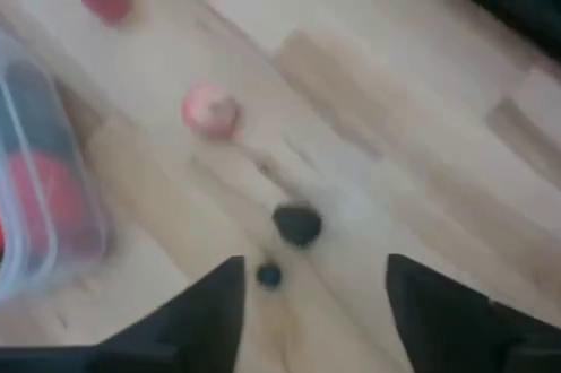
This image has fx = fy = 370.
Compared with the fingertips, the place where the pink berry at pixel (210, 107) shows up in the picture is higher.
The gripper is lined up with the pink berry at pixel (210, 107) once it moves 5.0 centimeters left and 3.4 centimeters up.
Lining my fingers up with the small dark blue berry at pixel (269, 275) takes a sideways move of 1.7 centimeters left.
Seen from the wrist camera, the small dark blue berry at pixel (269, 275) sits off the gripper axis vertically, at 5.2 centimeters down.
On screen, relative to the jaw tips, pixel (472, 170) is higher.
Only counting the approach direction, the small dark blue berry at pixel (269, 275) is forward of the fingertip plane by 8.1 centimeters.
